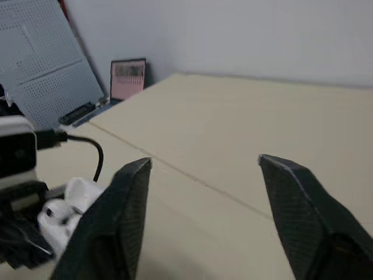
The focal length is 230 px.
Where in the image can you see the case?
(70, 204)

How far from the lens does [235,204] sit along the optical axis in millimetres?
329

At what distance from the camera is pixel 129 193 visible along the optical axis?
0.224ft

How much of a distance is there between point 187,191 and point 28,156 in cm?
23.7

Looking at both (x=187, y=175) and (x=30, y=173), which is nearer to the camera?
(x=30, y=173)

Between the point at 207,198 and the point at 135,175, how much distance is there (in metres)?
0.291

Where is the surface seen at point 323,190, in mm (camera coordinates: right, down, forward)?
(41, 14, 67)

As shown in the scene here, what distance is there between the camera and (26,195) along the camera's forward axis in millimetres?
188

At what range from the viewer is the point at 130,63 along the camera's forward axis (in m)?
1.100

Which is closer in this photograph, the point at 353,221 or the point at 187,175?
the point at 353,221

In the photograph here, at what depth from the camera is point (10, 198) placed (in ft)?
0.588

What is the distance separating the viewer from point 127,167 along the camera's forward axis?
85 millimetres

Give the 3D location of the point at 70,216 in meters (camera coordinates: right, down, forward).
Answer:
(-0.087, 0.056, 0.169)

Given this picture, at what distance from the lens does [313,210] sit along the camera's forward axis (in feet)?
0.203

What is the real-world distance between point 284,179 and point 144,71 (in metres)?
1.035

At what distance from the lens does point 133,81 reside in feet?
3.583

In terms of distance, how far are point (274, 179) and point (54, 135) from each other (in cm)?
20.7
